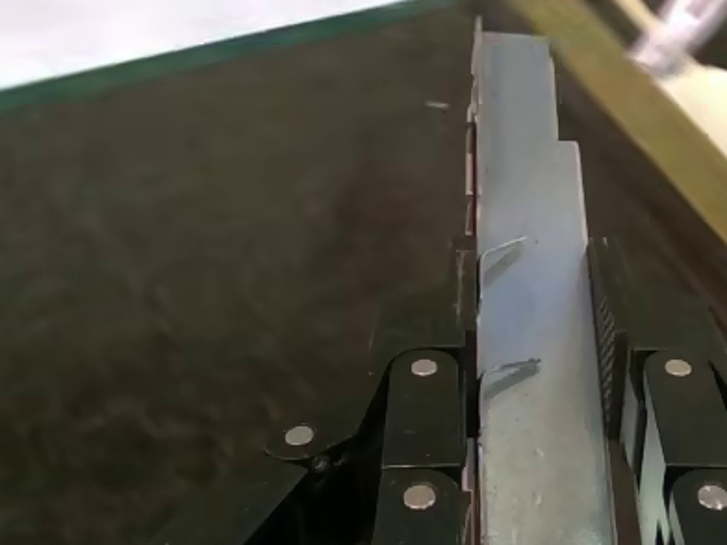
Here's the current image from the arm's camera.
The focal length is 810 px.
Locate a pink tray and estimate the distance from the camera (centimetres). This photo doesn't show any pink tray.
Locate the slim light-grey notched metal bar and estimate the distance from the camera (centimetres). (529, 271), 15.6 centimetres
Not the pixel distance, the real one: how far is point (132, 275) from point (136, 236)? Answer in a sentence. I get 1.5 centimetres.
